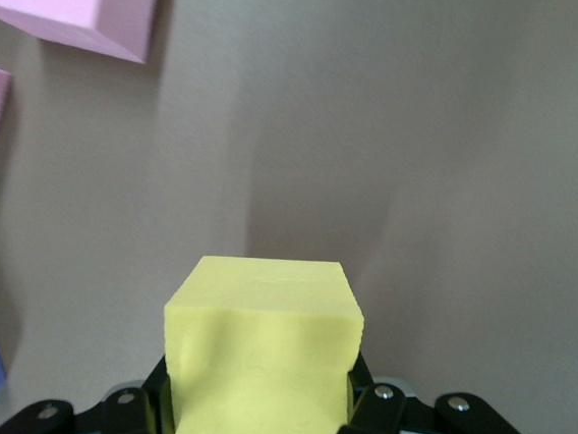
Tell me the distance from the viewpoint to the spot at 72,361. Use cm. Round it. 24
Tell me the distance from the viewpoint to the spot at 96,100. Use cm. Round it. 21
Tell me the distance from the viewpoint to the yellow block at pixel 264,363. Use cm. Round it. 12
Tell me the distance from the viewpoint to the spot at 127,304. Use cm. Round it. 23
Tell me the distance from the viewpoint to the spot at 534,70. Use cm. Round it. 22
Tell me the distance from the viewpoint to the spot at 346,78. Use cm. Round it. 21
